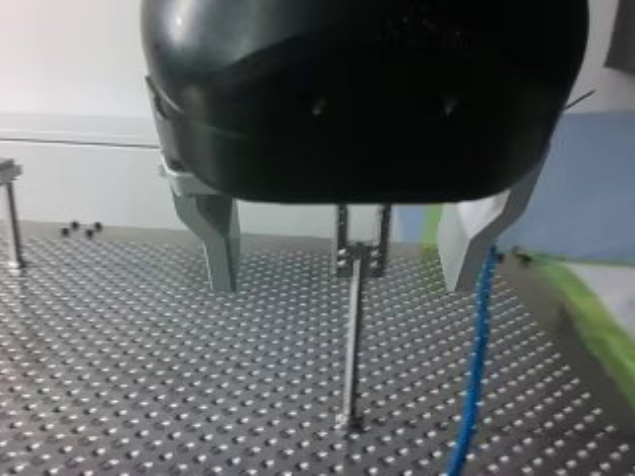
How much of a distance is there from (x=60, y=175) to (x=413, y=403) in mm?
1029

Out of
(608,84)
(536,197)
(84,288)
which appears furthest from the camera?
(608,84)

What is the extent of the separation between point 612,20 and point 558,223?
0.62 meters

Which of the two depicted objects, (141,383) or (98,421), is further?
(141,383)

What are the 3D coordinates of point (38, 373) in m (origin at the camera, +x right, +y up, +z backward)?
(-0.201, -0.098, -0.427)

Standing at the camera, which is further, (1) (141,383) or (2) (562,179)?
(2) (562,179)

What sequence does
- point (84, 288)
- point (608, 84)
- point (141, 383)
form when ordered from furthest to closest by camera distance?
point (608, 84), point (84, 288), point (141, 383)

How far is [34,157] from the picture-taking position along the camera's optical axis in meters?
1.21

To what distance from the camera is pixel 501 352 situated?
0.50 m

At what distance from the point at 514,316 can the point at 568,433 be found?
0.598 feet

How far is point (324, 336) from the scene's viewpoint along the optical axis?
50.8 cm

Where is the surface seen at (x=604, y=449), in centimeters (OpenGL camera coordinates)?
(17.8, -13.2, -38.0)

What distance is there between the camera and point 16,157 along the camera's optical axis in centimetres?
121.5

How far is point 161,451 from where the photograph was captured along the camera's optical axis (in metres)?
0.35

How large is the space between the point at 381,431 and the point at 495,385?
0.11 meters

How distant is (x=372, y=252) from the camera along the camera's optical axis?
0.36 m

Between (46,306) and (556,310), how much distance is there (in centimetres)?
47.7

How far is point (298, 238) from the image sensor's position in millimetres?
762

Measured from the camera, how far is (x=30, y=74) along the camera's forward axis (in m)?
1.42

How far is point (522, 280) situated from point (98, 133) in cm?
91.4

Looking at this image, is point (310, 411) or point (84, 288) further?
point (84, 288)

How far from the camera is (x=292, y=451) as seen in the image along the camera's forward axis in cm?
36.1

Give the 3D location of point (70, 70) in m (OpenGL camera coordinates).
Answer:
(-0.579, 0.393, -1.410)
